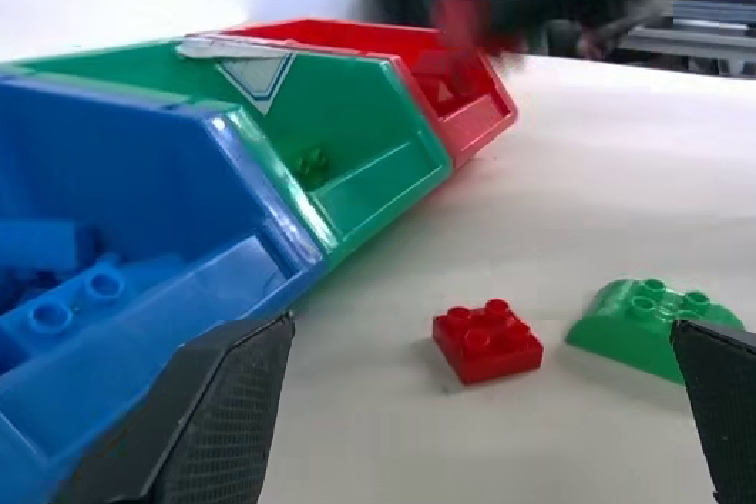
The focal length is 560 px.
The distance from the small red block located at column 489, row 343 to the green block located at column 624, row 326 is 5.7 cm.
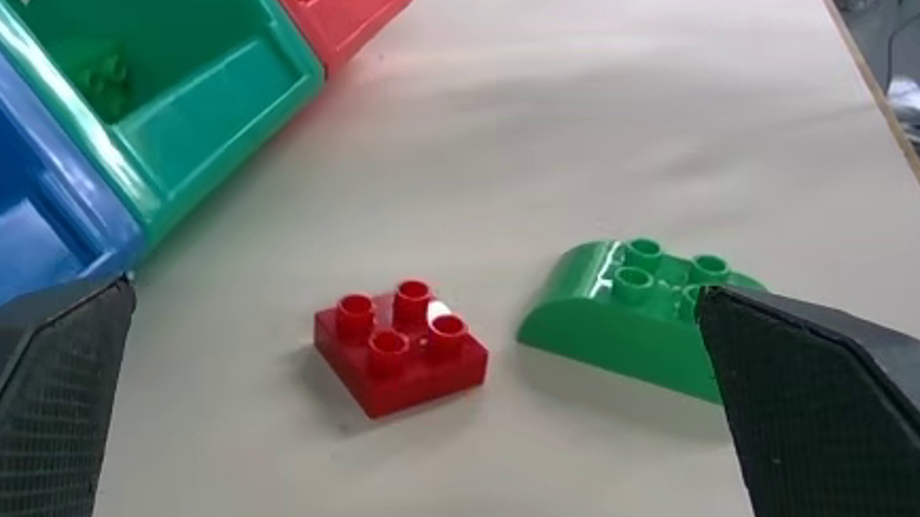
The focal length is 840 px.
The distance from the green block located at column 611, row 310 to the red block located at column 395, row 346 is 5.3 cm.
